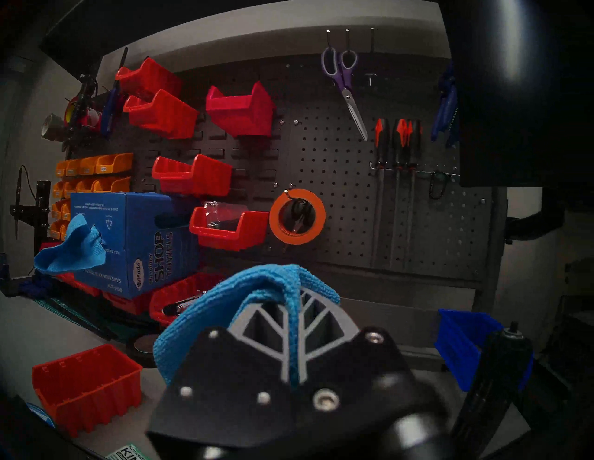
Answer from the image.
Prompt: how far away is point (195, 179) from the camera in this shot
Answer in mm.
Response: 416 millimeters

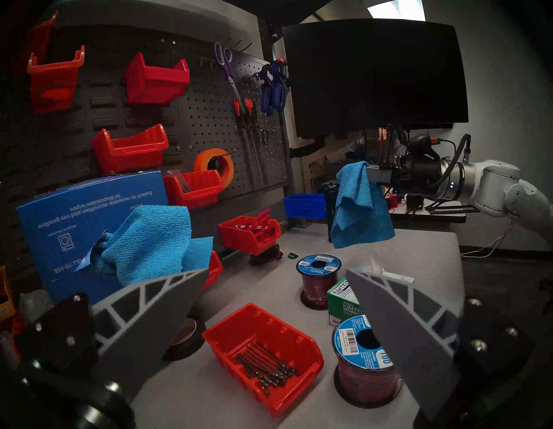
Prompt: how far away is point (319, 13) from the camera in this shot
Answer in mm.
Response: 1140 millimeters

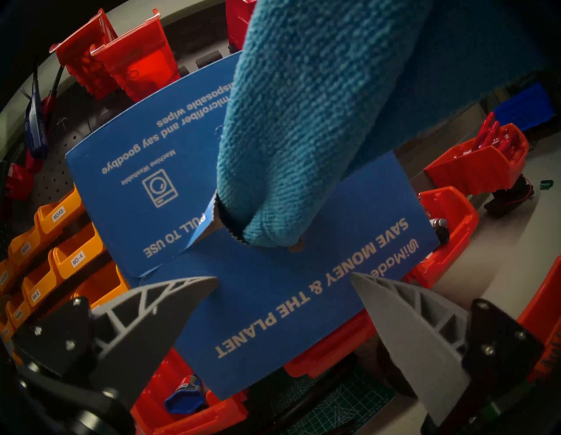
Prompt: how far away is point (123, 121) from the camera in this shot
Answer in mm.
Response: 109 millimeters

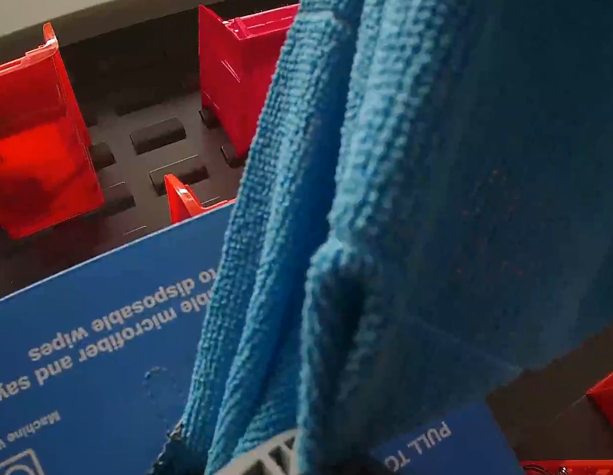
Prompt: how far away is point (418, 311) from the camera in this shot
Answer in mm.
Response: 82 millimeters

